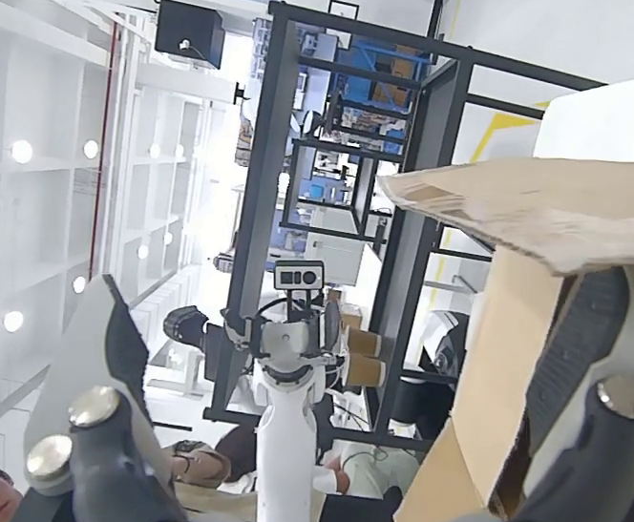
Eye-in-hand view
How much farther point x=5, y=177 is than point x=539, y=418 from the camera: 4.30 m.
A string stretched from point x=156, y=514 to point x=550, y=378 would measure 0.07 m.
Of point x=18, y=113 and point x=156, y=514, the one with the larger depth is point x=18, y=113.
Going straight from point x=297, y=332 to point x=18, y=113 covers 4.88 m.
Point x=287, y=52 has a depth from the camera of 0.83 m.
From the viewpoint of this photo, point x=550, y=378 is 0.09 m away.
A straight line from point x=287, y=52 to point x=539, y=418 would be 0.86 m long.
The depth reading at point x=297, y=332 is 0.63 m.
